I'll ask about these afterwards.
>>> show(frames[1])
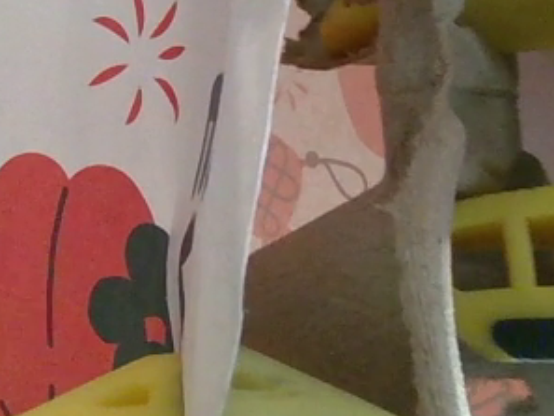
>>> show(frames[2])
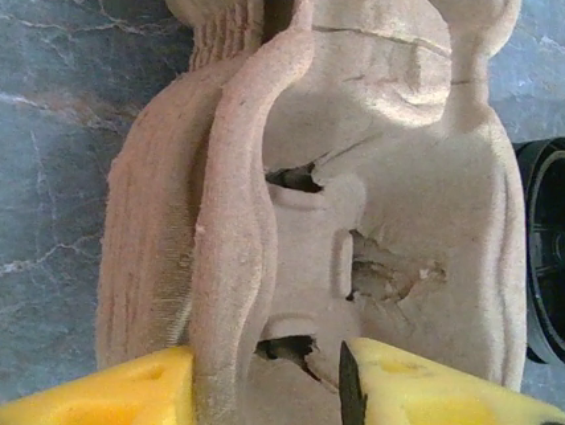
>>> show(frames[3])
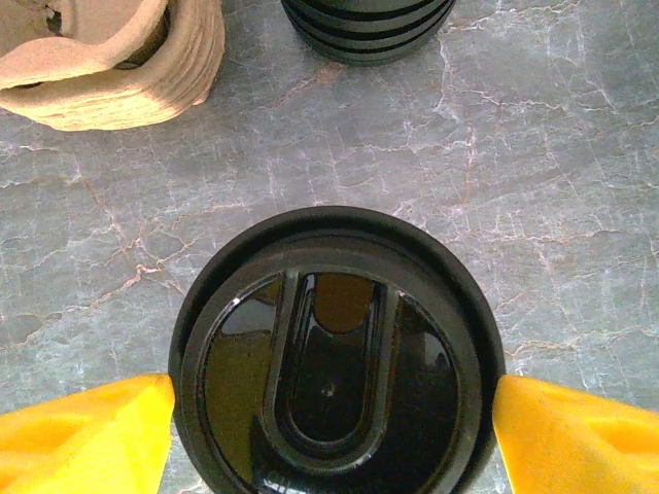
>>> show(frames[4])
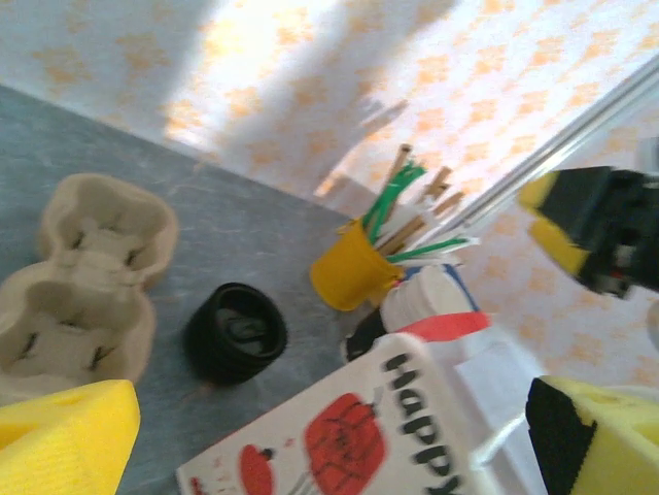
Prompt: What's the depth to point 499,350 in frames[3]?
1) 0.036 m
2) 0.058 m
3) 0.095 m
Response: 3

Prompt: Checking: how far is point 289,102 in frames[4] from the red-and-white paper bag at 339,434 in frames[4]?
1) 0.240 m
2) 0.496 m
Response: 2

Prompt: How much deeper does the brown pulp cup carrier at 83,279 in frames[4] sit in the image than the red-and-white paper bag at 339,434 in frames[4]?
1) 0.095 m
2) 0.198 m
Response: 1

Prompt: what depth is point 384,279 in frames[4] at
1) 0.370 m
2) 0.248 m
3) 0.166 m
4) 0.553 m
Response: 4

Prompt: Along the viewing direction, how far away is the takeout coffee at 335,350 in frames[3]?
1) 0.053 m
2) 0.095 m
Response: 2

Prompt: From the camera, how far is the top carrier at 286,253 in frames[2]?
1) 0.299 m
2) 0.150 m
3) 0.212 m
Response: 2

